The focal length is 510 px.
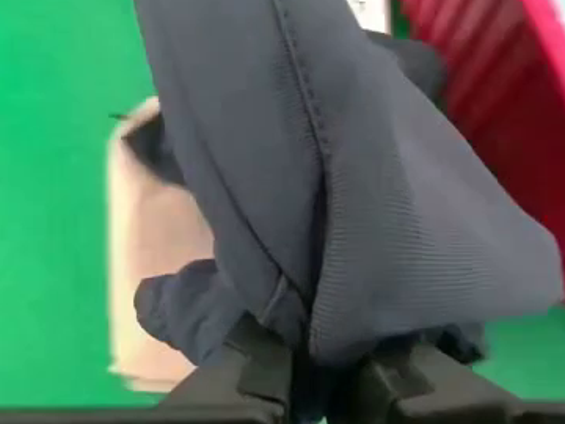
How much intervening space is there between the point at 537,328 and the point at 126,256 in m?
0.398

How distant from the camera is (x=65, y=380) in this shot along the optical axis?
17.99 inches

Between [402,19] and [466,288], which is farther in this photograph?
[402,19]

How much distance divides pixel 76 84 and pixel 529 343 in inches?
21.11

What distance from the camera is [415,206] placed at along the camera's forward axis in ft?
0.271

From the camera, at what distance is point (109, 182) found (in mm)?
517

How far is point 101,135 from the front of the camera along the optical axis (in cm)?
53.5

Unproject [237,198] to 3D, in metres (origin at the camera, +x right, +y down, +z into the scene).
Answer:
(-0.008, -0.002, 0.092)

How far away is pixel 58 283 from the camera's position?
1.591 ft

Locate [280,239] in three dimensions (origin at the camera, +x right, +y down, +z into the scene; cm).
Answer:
(-0.1, 0.5, 8.9)

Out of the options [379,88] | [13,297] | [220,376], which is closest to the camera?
[220,376]

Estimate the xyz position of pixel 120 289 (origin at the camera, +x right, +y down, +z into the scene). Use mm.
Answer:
(-159, 76, 482)

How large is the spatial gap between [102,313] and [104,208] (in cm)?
10.8

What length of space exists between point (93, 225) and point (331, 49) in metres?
0.466

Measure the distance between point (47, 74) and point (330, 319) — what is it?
57.2cm

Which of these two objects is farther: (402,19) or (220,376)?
(402,19)

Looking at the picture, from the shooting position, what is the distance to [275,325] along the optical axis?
8.0 cm

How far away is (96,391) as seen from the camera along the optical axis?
45.6 centimetres

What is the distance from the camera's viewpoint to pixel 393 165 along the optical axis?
3.30 inches

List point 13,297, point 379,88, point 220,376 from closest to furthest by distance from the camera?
point 220,376 < point 379,88 < point 13,297

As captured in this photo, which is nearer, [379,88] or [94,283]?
[379,88]

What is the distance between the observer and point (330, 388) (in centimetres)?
8.4

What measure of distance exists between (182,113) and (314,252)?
37 millimetres
